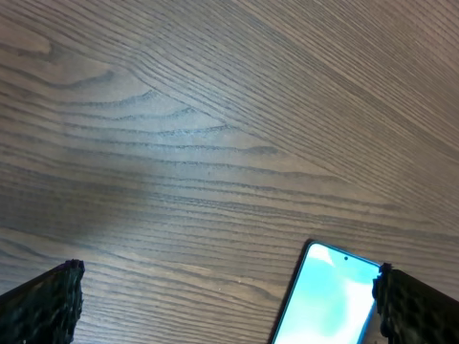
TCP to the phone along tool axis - 6.0 inches
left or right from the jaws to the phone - right
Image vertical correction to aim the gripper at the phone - down
